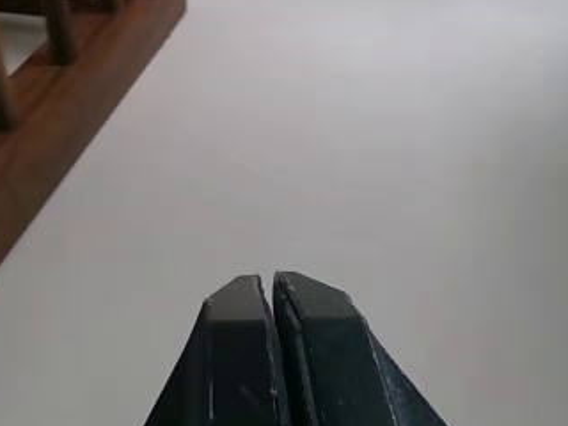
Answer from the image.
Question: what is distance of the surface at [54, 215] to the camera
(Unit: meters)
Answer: About 0.183 m.

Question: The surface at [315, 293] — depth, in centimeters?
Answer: The depth is 8.9 cm.

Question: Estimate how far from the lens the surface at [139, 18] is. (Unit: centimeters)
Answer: Around 23.2 cm.

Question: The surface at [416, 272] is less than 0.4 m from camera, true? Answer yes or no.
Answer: Yes

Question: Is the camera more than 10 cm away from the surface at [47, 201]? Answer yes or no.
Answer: Yes

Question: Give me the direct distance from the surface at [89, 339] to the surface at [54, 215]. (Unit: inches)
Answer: Around 1.8 in, point to point.

